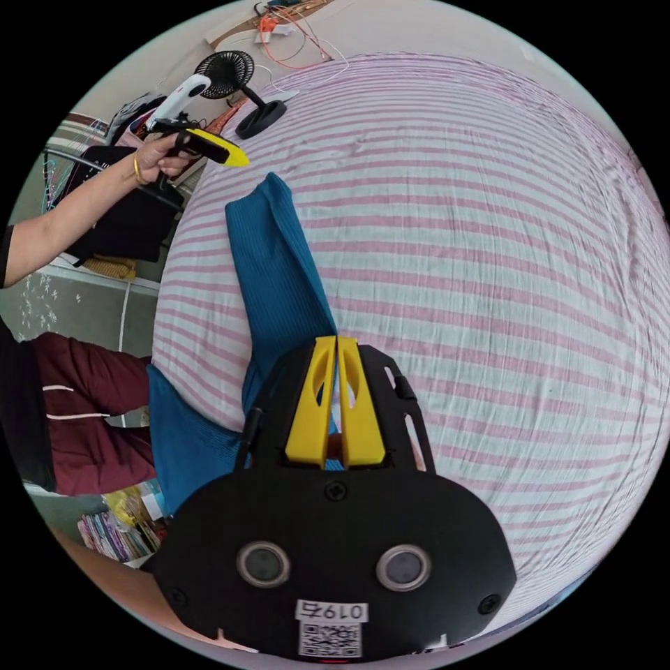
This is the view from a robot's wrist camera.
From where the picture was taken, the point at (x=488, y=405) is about 0.166 m away.
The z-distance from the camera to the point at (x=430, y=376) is 0.193 m.
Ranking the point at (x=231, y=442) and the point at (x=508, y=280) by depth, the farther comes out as the point at (x=231, y=442).
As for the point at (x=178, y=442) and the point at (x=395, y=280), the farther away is the point at (x=178, y=442).
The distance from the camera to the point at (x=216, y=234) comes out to 0.338 m.
